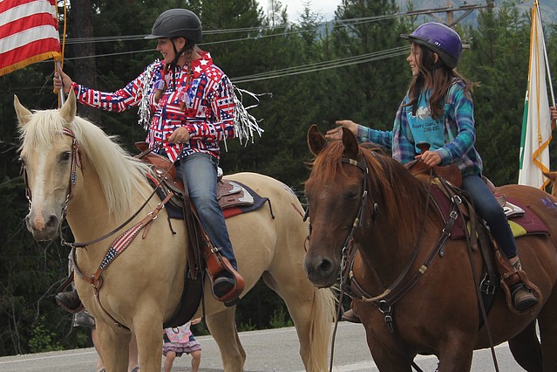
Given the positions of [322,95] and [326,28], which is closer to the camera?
[322,95]

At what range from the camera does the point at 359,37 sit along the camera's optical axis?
47.7 m

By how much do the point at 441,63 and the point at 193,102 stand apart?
198 centimetres

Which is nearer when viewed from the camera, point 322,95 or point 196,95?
point 196,95

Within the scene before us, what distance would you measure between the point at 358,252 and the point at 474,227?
694 millimetres

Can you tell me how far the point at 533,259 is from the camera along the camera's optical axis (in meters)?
6.45

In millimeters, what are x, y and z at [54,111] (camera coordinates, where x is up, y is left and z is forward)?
(474, 1426, 6775)

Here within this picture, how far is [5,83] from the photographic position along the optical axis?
30619 mm

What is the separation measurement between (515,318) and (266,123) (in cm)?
3548

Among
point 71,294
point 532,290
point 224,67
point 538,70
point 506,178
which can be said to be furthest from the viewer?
point 506,178

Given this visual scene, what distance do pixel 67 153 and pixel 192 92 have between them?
1341 mm

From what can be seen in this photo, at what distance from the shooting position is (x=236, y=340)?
817 cm

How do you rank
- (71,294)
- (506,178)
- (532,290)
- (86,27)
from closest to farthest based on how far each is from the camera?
(532,290)
(71,294)
(86,27)
(506,178)

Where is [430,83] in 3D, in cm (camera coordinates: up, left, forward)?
(61, -89, 644)

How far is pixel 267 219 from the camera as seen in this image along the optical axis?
8246mm

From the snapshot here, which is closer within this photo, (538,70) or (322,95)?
(538,70)

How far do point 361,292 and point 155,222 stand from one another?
1882mm

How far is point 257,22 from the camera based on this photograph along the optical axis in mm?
45213

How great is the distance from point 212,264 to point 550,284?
220cm

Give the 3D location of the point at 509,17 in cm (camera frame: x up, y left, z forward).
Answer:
(945, -1289, 6126)

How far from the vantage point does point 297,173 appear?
41.6 metres

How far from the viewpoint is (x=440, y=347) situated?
5.76 meters

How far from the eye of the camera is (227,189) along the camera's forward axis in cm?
804
